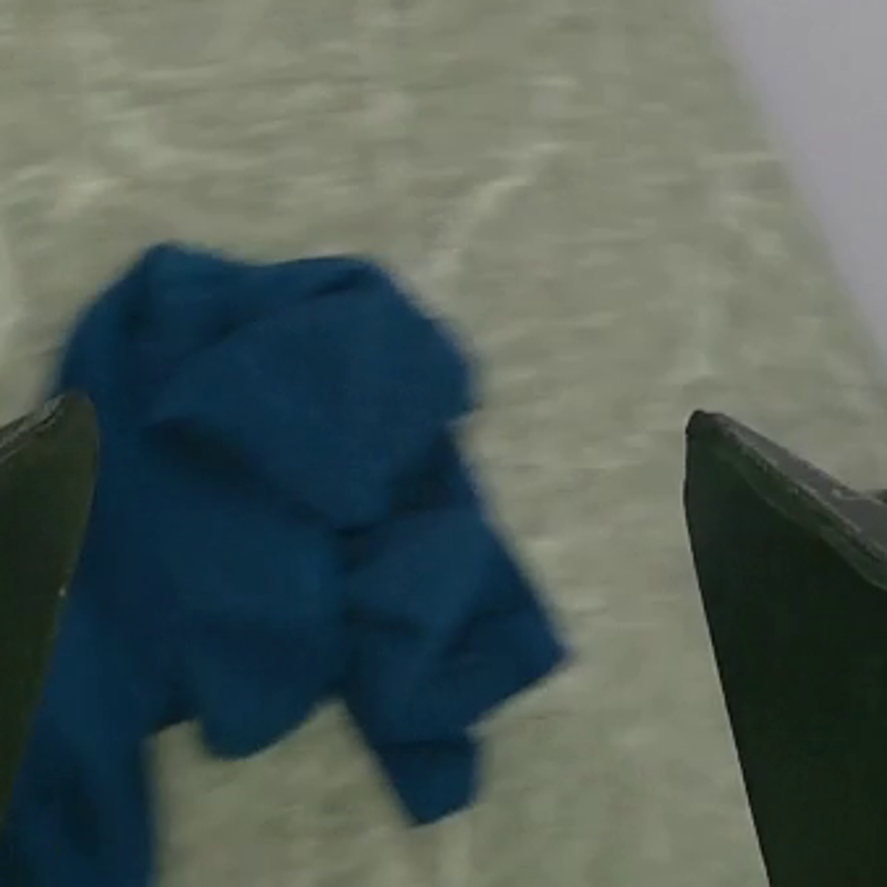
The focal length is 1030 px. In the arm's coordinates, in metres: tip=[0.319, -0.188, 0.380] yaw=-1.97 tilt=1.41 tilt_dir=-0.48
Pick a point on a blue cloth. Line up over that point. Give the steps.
Blue cloth: pixel (294, 550)
Where the gripper would land: (12, 714)
Gap right in the picture ≈ 0.097 m
Gap up in the picture ≈ 0.069 m
Picture right, in the arm's axes = (cos(yaw), sin(yaw)) = (cos(-1.97), sin(-1.97)) = (-0.389, -0.921)
Picture up, in the arm's axes = (-sin(yaw), cos(yaw)) = (0.921, -0.389)
Move = gap right × picture right + gap up × picture up = 0.097 × (-0.389, -0.921) + 0.069 × (0.921, -0.389) = (0.026, -0.116) m
Target = tip + move = (0.319, -0.188) + (0.026, -0.116) = (0.345, -0.304) m
Length of the move = √(0.026² + (-0.116)²) = 0.119 m
Lined up already (within 0.02 m)? 0.119 ≥ 0.02, so no
